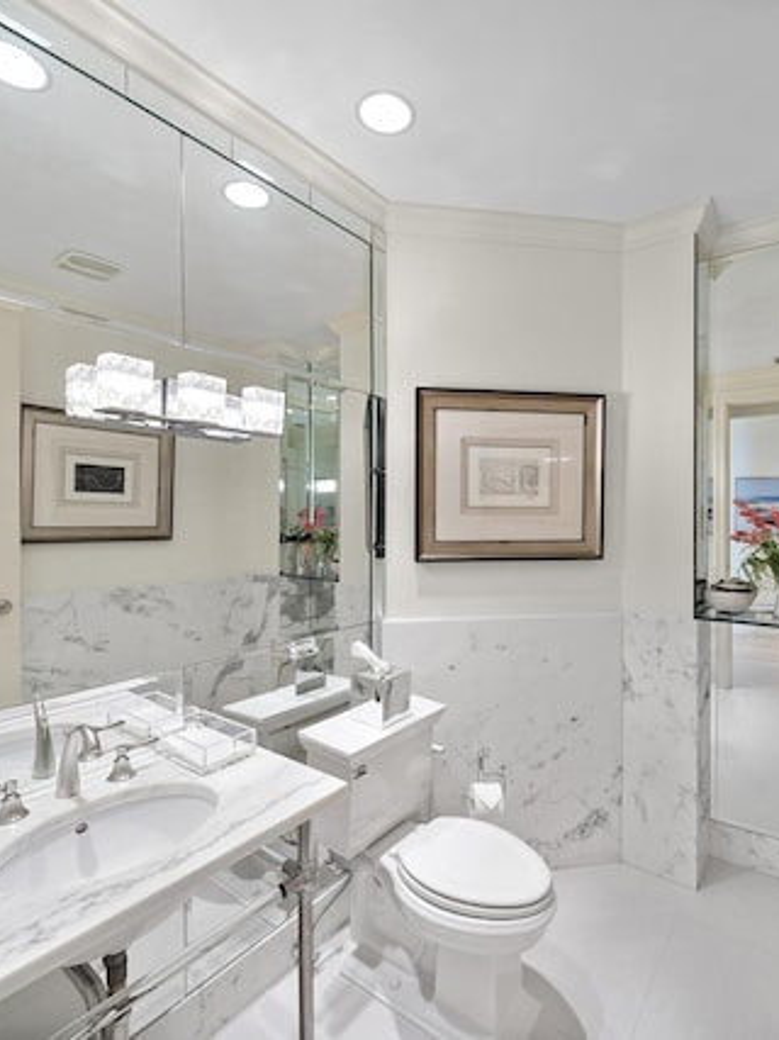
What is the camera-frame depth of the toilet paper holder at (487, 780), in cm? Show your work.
Edges: (485, 748), (485, 818)
Real size across the view ≈ 22.8 cm
Apparent size = 818 - 748 = 70 px
Focal length ≈ 530 px
Distance = focal length × real size / apparent size = 530 × 22.8 / 70 = 172.6 cm
